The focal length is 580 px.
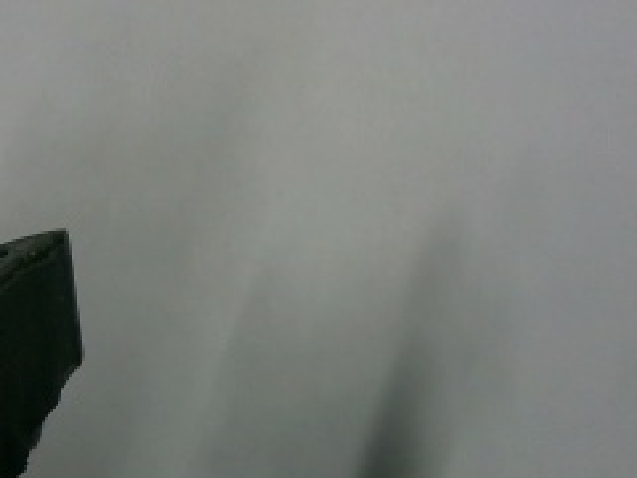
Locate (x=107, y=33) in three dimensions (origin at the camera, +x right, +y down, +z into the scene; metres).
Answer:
(-0.062, -0.060, 0.166)

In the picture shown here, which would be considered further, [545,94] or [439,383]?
[545,94]

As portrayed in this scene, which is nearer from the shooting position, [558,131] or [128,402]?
[128,402]

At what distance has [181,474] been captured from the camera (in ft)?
0.440

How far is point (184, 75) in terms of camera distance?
164 mm

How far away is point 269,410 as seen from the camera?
14.0 centimetres

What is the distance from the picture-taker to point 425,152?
164mm

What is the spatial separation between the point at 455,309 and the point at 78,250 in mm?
99

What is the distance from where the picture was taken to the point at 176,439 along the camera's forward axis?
5.36 inches

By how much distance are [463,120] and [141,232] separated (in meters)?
0.096

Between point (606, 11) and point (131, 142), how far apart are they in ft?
0.503

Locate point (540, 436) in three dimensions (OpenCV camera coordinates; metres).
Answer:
(0.055, 0.049, 0.145)

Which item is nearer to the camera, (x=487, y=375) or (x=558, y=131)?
(x=487, y=375)

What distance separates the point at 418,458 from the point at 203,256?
7.3 cm

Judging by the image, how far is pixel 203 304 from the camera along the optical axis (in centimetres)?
14.6

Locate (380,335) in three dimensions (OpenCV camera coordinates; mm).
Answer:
(16, 25, 148)

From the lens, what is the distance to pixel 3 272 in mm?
73

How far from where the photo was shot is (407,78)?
0.171m

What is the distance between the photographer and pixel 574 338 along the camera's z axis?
15.3 cm

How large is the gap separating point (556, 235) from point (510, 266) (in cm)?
1.7

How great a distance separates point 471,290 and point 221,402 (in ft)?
0.231
